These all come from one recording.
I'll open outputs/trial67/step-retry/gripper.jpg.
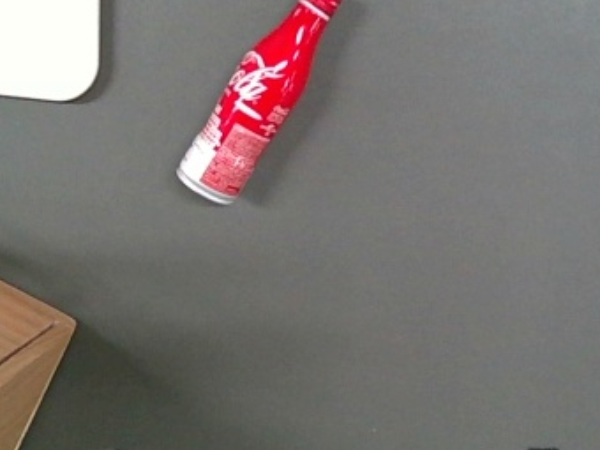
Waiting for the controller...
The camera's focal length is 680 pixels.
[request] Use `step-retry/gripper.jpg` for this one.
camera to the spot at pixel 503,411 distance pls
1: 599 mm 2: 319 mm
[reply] 1: 599 mm
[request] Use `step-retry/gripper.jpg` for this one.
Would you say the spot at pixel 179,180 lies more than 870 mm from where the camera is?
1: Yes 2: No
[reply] 2: No
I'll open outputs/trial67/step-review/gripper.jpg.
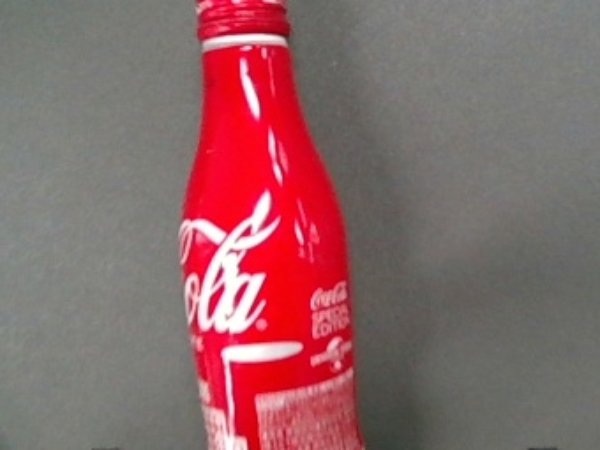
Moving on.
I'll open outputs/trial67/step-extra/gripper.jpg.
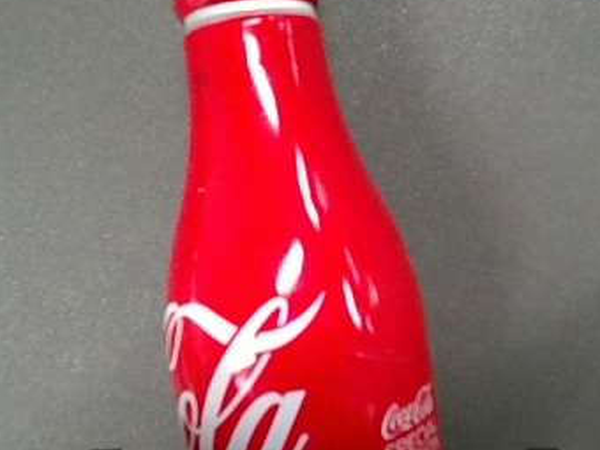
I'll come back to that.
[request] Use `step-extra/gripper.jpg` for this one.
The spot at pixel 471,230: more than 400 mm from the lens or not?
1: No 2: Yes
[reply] 1: No
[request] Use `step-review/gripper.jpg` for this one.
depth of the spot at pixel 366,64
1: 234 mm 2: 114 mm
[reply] 1: 234 mm
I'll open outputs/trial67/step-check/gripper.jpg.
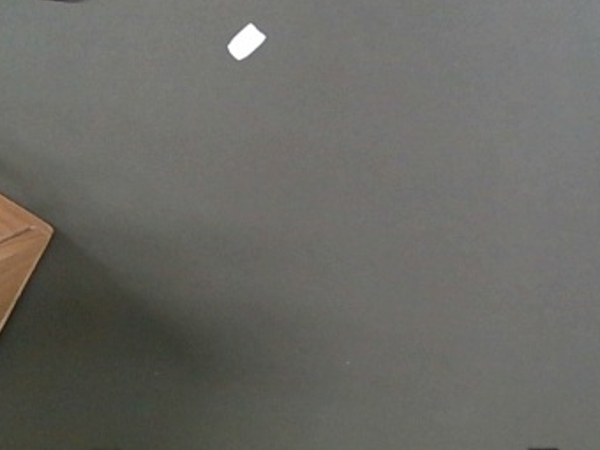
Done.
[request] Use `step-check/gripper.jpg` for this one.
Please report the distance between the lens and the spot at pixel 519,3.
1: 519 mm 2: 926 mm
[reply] 1: 519 mm
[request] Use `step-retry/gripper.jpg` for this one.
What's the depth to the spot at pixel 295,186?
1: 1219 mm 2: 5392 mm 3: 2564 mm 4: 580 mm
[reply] 4: 580 mm
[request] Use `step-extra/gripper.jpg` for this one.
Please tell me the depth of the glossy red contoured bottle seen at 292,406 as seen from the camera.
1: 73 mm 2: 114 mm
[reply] 2: 114 mm
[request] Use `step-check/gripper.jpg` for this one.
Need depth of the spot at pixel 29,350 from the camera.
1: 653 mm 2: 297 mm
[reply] 1: 653 mm
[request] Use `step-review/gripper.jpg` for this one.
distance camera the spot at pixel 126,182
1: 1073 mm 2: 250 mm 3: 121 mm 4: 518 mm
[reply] 2: 250 mm
